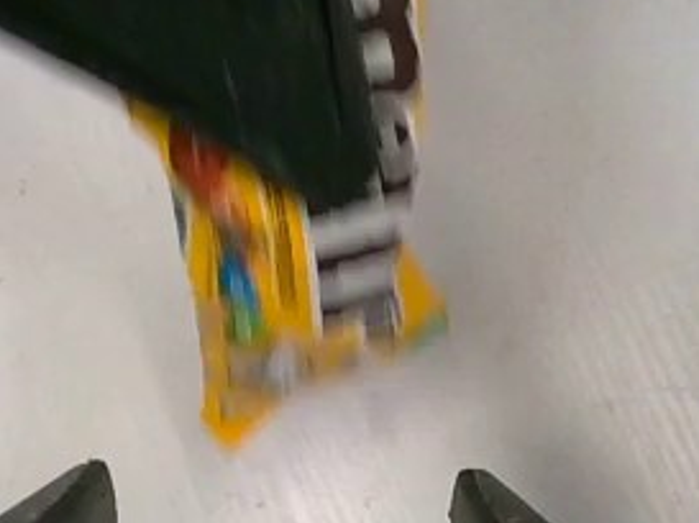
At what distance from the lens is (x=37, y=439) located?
323 millimetres

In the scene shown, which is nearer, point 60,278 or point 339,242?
point 339,242

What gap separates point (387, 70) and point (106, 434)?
7.53 inches

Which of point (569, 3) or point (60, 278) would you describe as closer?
point (569, 3)

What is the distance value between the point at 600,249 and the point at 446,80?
7.1 centimetres

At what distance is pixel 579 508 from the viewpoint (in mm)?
277

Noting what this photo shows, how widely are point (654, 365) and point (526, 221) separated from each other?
5.6 centimetres

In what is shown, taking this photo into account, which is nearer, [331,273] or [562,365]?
[331,273]

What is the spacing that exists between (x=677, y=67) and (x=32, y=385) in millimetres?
224

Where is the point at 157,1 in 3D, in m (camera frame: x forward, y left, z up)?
(0.150, 0.028, 0.037)

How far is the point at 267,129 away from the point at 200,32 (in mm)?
17

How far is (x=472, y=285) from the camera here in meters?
0.299

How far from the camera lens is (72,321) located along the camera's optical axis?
33.0 centimetres

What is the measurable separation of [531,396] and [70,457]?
0.488 feet

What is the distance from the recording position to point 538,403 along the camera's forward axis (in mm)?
287

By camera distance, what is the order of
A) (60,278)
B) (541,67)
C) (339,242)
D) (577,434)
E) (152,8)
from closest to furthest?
1. (152,8)
2. (339,242)
3. (577,434)
4. (541,67)
5. (60,278)

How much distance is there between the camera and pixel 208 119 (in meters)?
0.157

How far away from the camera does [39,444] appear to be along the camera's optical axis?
1.059 ft

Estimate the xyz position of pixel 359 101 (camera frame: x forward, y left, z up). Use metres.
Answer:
(0.159, -0.001, 0.024)

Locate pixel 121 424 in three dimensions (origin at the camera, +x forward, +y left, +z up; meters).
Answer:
(0.317, 0.073, -0.052)

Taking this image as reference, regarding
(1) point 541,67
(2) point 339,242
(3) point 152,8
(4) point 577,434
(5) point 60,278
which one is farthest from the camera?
(5) point 60,278

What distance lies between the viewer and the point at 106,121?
342mm

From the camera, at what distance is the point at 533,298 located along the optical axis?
29.4 cm
